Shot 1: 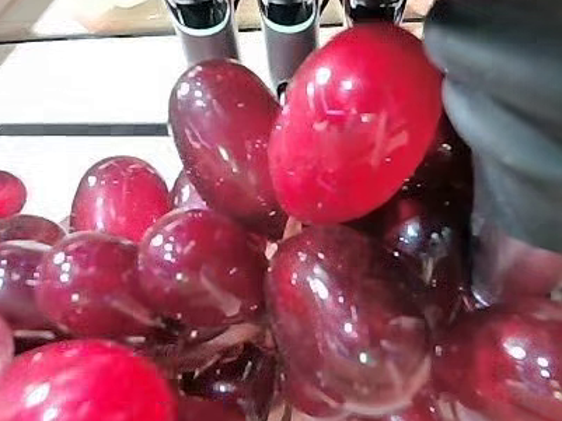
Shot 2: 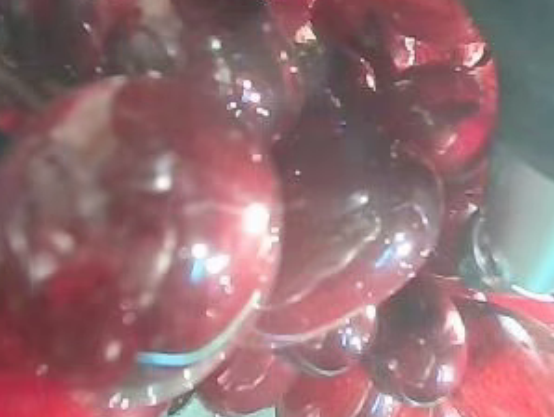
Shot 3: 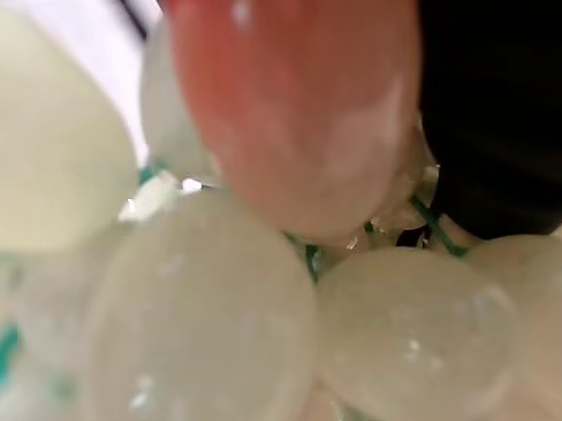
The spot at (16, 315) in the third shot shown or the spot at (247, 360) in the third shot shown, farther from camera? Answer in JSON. {"result": "spot at (16, 315) in the third shot shown"}
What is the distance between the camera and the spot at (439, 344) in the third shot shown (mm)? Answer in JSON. {"result_mm": 59}
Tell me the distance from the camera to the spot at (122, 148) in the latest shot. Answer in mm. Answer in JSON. {"result_mm": 71}
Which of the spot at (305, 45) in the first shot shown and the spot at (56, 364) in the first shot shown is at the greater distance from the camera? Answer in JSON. {"result": "spot at (305, 45) in the first shot shown"}
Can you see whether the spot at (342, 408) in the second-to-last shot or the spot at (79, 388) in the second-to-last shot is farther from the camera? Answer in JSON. {"result": "spot at (342, 408) in the second-to-last shot"}
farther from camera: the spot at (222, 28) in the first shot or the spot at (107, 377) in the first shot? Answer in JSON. {"result": "spot at (222, 28) in the first shot"}
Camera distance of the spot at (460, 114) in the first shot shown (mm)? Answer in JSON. {"result_mm": 63}
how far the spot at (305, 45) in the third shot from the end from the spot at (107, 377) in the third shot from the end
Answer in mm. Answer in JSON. {"result_mm": 97}
